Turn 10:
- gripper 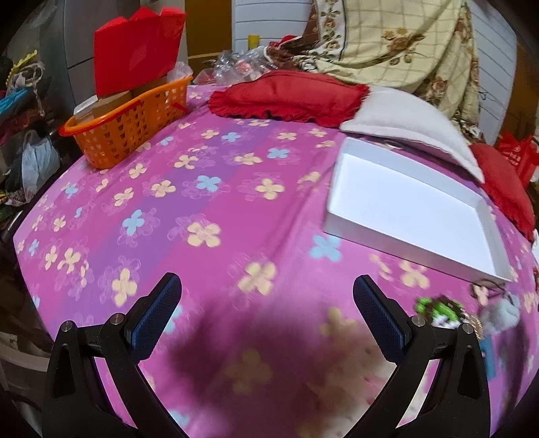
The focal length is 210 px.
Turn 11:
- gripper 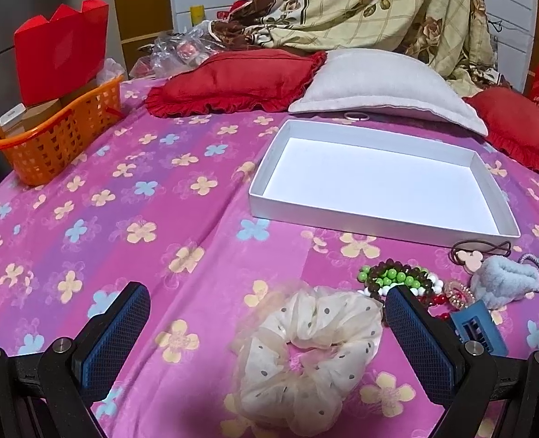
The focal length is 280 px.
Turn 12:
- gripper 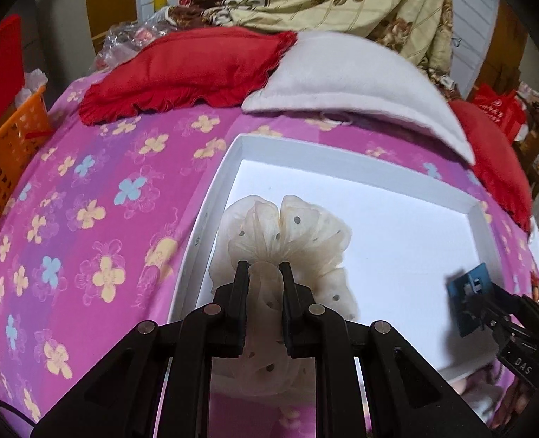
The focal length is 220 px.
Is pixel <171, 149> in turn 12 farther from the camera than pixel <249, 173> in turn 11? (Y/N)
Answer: N.
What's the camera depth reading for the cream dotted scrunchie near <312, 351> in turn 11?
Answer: About 19.9 cm.
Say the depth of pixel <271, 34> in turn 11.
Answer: About 83.0 cm.
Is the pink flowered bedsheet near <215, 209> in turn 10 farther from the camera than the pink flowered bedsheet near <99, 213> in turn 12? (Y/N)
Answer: Y.
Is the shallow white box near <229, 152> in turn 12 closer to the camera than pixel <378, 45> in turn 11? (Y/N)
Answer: Y.
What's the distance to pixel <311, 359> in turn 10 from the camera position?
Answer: About 14.2 cm.
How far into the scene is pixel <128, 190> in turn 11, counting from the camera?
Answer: About 38.0 cm.
